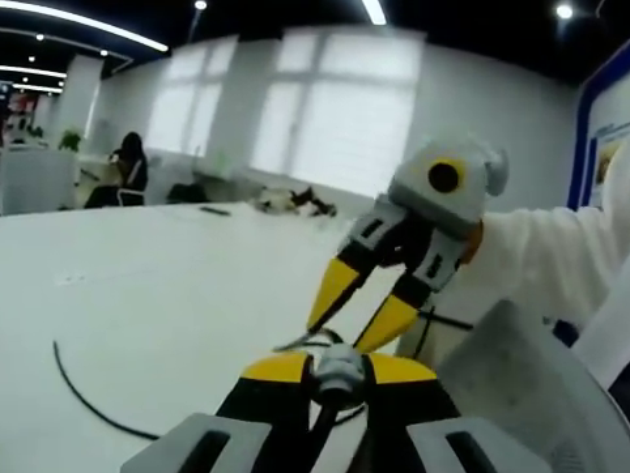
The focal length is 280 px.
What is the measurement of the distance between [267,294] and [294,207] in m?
1.220

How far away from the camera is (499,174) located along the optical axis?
180mm

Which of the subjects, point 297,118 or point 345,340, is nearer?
point 345,340

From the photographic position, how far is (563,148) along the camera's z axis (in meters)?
1.697

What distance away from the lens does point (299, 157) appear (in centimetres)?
267.7

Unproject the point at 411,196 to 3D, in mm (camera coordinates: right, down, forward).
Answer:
(76, -31, 208)

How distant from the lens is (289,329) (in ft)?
1.702

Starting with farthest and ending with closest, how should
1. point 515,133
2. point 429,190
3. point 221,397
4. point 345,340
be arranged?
point 515,133 > point 345,340 > point 221,397 > point 429,190

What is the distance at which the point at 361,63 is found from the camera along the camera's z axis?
232.8 centimetres

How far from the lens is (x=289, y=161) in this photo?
272.2 centimetres

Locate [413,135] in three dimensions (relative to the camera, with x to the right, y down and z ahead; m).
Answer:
(0.874, -0.909, 2.252)

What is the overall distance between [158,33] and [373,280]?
4.700 metres

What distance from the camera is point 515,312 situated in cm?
22.7

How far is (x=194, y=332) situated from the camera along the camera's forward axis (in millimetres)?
429

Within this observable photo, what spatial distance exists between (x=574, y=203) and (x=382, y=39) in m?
2.441

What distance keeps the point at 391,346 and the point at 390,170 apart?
6.906 feet

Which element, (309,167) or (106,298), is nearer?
(106,298)

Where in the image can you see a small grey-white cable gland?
[337, 374]
